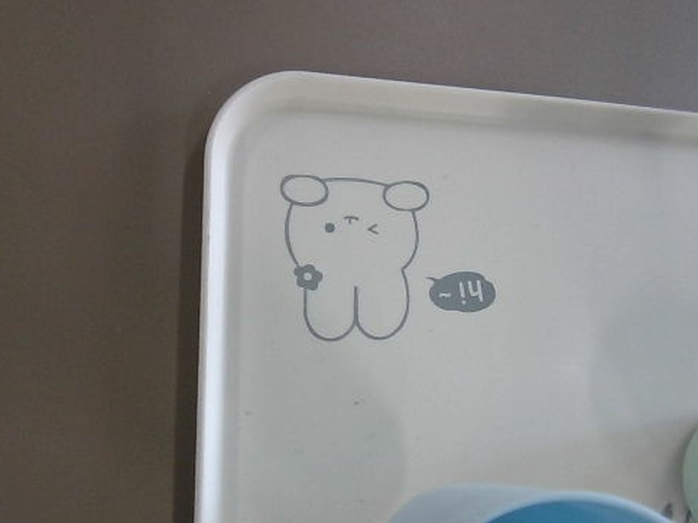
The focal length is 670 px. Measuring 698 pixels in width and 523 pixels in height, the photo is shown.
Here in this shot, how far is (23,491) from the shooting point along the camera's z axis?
21.8cm

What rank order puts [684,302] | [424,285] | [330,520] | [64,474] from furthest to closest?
[684,302] → [424,285] → [330,520] → [64,474]

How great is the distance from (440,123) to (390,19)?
4.7cm

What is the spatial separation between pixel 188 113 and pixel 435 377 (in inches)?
5.42

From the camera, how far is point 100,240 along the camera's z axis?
23.5 centimetres

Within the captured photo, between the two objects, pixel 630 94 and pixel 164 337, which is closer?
pixel 164 337

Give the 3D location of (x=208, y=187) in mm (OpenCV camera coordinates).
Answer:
(-49, -26, 236)

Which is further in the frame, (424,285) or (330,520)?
(424,285)

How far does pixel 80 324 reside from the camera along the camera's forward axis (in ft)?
0.753

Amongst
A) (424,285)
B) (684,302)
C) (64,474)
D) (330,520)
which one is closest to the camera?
(64,474)

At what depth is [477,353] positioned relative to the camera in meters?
0.268

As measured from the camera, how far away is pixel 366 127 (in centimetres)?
26.7

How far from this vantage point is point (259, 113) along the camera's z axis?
252mm

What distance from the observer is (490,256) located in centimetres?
27.5

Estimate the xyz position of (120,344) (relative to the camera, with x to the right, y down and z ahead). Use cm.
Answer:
(-8.0, 2.9, 23.2)

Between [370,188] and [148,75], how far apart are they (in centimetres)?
9.3

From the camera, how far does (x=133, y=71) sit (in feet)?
0.806

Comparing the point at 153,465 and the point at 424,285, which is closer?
the point at 153,465

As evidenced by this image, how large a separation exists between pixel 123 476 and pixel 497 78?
0.215 m

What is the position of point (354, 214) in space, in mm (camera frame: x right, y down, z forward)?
(2, -18, 261)

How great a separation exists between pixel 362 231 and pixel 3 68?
0.140 metres

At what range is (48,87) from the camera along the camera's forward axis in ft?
0.777

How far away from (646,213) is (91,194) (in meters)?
0.230
